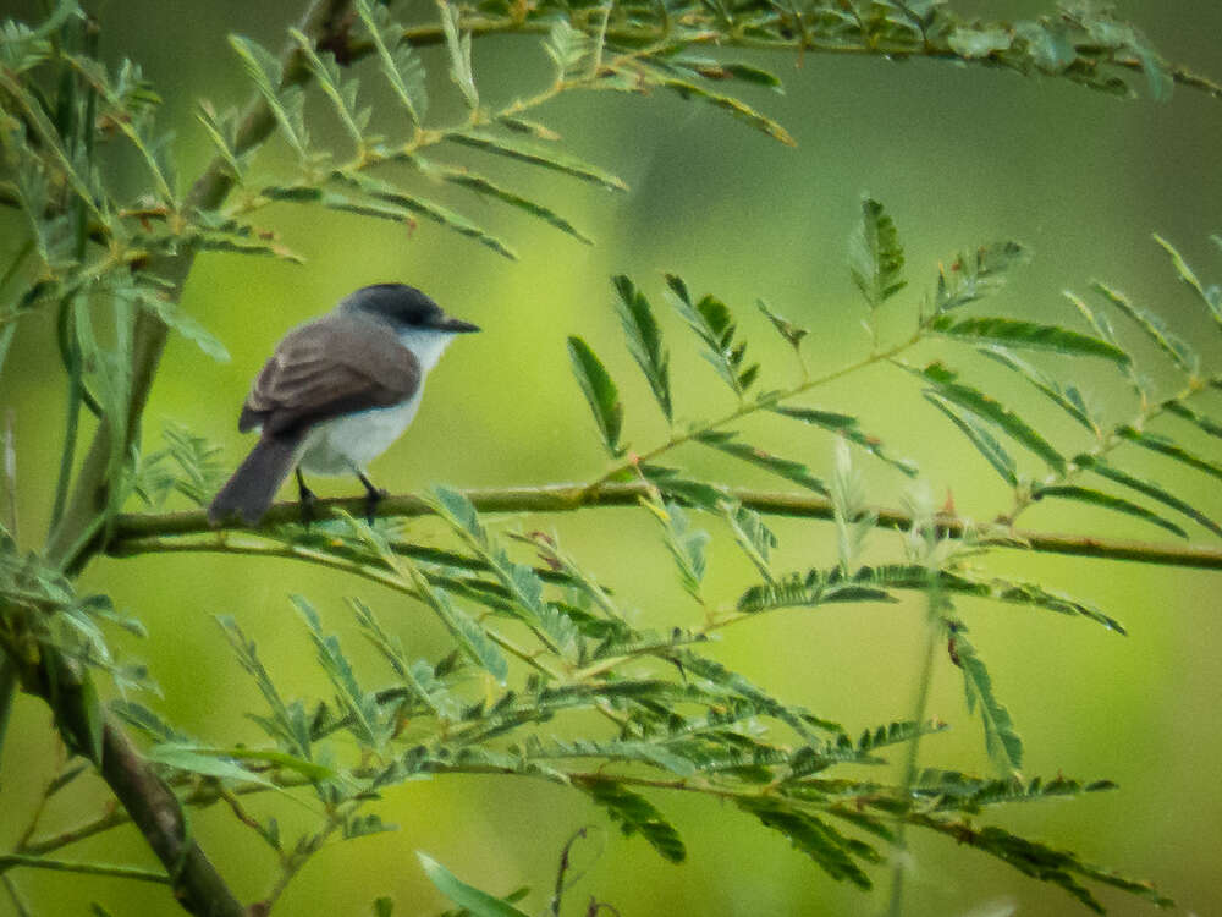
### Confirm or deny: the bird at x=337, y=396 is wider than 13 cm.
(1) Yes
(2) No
2

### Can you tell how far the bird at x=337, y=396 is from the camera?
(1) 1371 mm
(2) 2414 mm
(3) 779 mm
3

